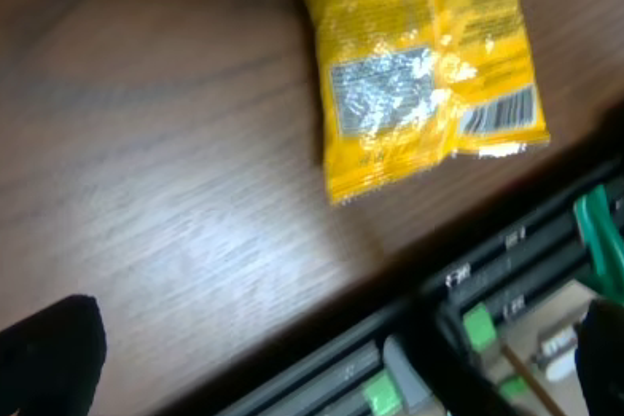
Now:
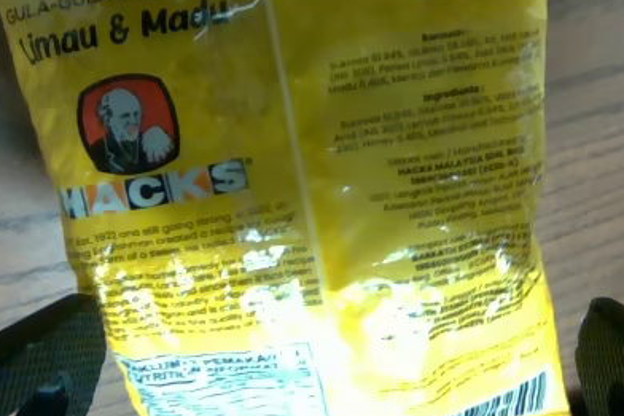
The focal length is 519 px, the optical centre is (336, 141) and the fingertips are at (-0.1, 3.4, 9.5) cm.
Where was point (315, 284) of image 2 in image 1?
[431, 9]
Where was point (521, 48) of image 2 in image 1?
out of view
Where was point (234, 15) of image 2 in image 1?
out of view
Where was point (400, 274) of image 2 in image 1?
[466, 6]
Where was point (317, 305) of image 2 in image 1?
[432, 20]
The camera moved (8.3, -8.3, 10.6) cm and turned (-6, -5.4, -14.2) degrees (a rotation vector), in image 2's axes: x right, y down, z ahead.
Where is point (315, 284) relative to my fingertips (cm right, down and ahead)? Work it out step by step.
Match in image 1: (431, 9)
Lens distortion: small
Without the rotation = (431, 9) rotated by (6, 5.4, 14.2) degrees = (524, -19)
Parallax in y = -19 − 284 = -303 px
Pixels from centre = -19 − 141 = -160 px
Depth = (focal length × move down − pixels from centre × move ahead) / parallax = (519 × (-8.3) − (-160) × 10.6) / (-303) = (-4307.7 − (-1696)) / (-303) = -2611.7 / (-303) = 8.6 cm
Right of the camera = (x − centre x) × depth / focal length = (315 − 336) × 8.6 / 519 = -0.3 cm
Down from the camera = (y − centre y) × depth / focal length = (284 − 141) × 8.6 / 519 = 2.4 cm
Offset = (right, down, depth) − fingertips = (-0.3, 2.4, 8.6) − (-0.1, 3.4, 9.5) = (-0.2, -1.0, -0.9) cm
Between the fingers? maybe
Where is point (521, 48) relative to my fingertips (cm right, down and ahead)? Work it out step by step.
Match in image 1: out of view, so can't triangulate
Depth by eye ≈ 9.2 cm
Right of the camera = (x − centre x) × depth / focal length = (521 − 336) × 9.2 / 519 = 3.3 cm
Down from the camera = (y − centre y) × depth / focal length = (48 − 141) × 9.2 / 519 = -1.6 cm
Offset = (right, down, depth) − fingertips = (3.3, -1.6, 9.2) − (-0.1, 3.4, 9.5) = (3.4, -5.0, -0.3) cm
Between the fingers? no
